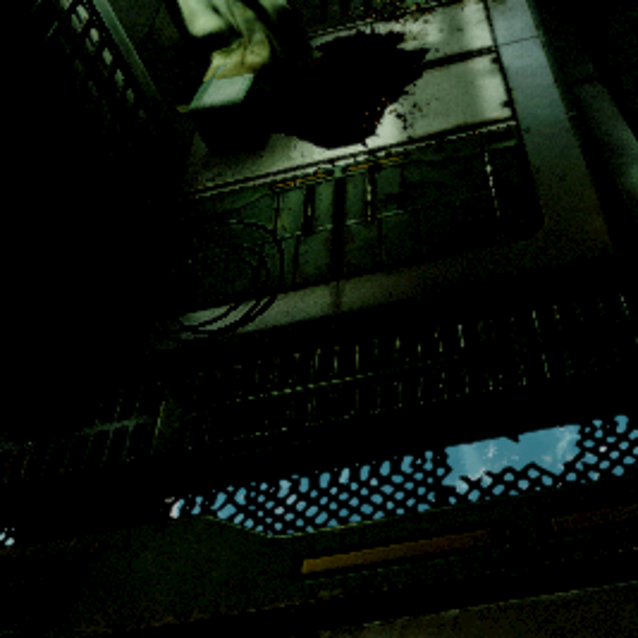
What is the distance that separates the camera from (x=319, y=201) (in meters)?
3.64

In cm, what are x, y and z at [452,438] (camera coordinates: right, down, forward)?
(47, 38, 262)

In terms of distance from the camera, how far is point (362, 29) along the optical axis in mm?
4590

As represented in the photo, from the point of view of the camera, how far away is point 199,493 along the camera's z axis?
2.90 meters

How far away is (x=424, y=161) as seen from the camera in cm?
356

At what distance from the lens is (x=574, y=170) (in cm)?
319

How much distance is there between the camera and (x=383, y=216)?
11.2 feet

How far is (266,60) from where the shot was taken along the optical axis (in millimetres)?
4086

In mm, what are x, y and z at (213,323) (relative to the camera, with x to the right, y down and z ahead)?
(-414, -8, 3337)

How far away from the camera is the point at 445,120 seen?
371cm

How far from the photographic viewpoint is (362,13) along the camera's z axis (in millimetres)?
4760

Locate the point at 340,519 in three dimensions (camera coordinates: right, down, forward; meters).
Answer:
(0.10, 0.64, 2.63)
